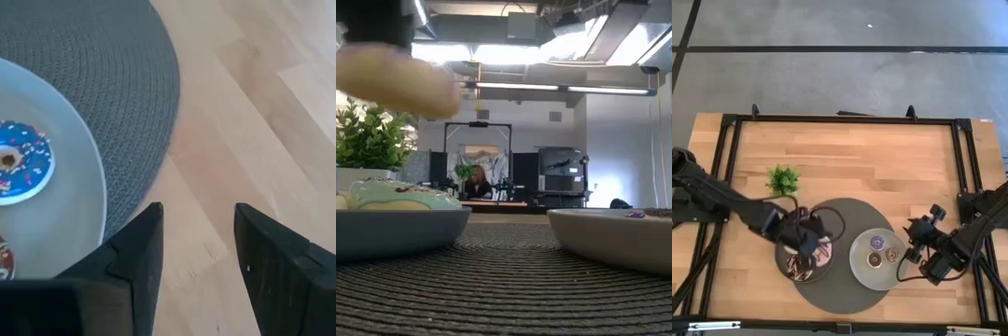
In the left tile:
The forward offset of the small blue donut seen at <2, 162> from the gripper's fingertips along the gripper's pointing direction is 6.3 centimetres.
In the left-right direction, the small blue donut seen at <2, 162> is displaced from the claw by 10.7 centimetres left.
